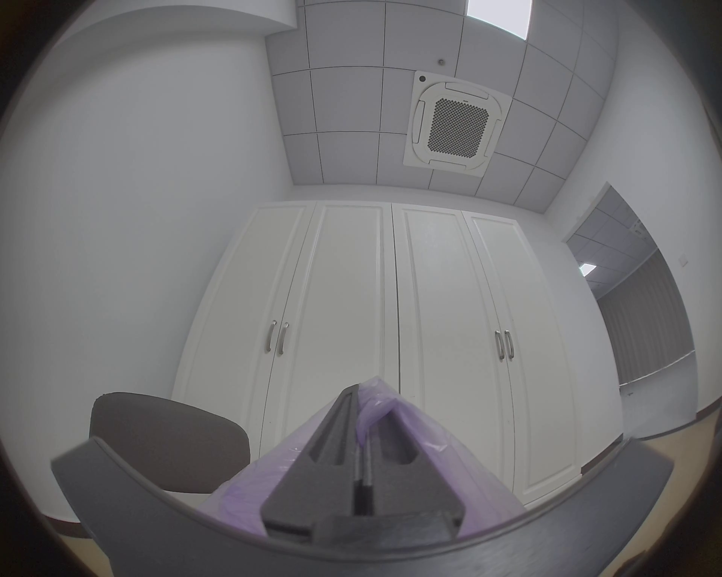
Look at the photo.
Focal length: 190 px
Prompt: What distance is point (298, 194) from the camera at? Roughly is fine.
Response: roughly 2.0 m

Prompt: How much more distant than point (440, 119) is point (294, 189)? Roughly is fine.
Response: roughly 0.7 m

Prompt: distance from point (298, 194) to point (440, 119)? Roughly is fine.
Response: roughly 1.6 m

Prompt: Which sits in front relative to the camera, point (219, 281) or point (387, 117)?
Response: point (219, 281)

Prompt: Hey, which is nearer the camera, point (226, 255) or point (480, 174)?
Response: point (226, 255)

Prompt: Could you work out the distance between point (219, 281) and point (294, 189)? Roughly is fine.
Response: roughly 1.8 m

